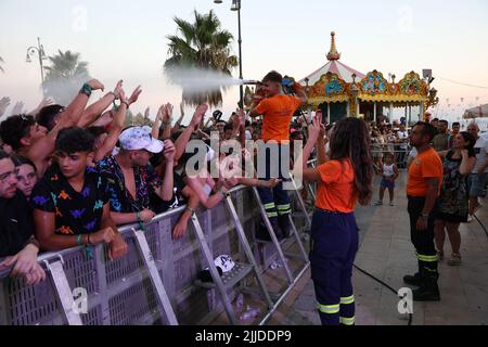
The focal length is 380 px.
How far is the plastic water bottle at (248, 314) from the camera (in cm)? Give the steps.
Opposite edges: (253, 306), (243, 321)
True size ≈ 18.6 cm
Size in the image = √((253 − 243)² + (321 − 306)²) = 18 px
Distance from the camera = focal length × true size / size in the image = 380 × 18.6 / 18 = 392.7 cm
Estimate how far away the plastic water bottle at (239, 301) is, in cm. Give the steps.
Opposite edges: (239, 293), (239, 309)
True size ≈ 17.6 cm
Size in the image = 309 − 293 = 16 px
Distance from the camera = focal length × true size / size in the image = 380 × 17.6 / 16 = 418.0 cm
